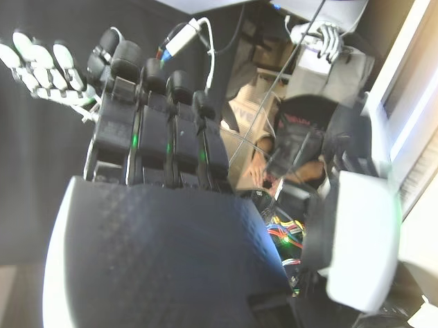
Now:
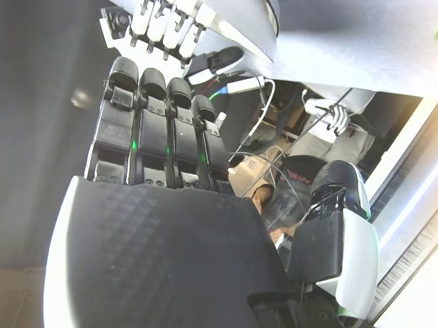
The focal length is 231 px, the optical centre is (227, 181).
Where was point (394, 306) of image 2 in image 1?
[403, 230]
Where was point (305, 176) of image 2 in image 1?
[304, 118]
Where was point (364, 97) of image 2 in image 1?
[353, 10]
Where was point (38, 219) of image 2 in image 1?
[43, 212]
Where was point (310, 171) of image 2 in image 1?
[309, 111]
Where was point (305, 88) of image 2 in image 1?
[287, 16]
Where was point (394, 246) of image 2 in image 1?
[398, 168]
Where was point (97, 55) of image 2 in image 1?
[45, 27]
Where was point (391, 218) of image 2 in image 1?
[392, 138]
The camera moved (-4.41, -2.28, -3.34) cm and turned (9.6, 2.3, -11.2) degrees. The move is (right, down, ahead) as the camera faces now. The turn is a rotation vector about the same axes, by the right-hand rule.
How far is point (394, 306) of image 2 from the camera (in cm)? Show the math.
Match in image 1: (403, 230)
Lens distortion: too large to triangulate
Depth by eye: about 37.3 cm
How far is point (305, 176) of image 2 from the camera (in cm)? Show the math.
Match in image 1: (304, 118)
Lens distortion: small
Corrected for the turn = (304, 118) rotated by (-9.6, -2.3, 11.2) degrees = (299, 173)
Disparity in x = 299 - 305 = -6 px, too small to triangulate
Depth by eye: about 140.1 cm
